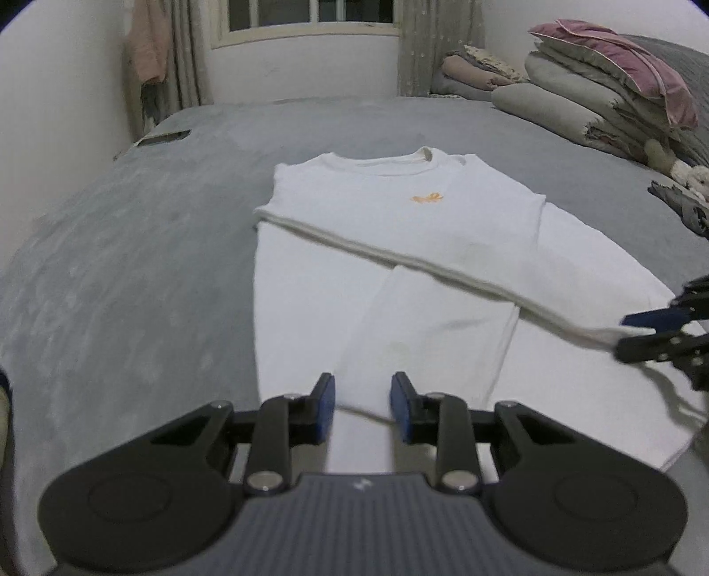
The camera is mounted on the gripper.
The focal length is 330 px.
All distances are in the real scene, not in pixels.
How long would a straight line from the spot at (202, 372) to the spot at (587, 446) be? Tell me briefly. About 18.6 centimetres, straight-line.
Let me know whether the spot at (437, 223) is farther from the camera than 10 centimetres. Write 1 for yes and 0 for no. 1
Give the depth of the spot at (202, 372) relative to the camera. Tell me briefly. I'd say 17.3 centimetres.
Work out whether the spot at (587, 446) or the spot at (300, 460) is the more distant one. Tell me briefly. Looks like the spot at (300, 460).
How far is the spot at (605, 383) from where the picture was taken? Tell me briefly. That's 16.1 centimetres.
